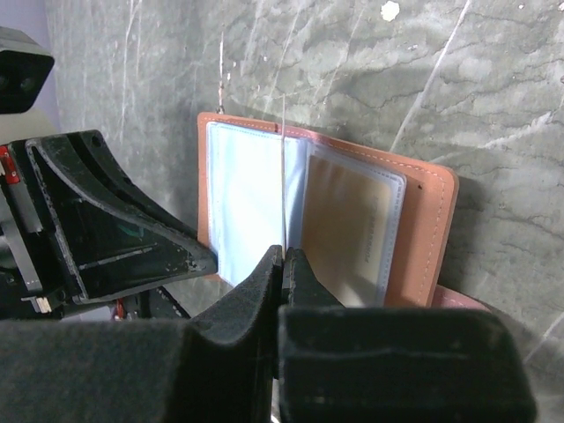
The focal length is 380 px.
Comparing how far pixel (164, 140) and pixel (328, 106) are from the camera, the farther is pixel (164, 140).
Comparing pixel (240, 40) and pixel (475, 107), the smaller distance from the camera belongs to pixel (475, 107).
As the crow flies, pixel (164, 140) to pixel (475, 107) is two hundred forty-nine millimetres.
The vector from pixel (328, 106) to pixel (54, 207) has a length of one hundred sixty-four millimetres.
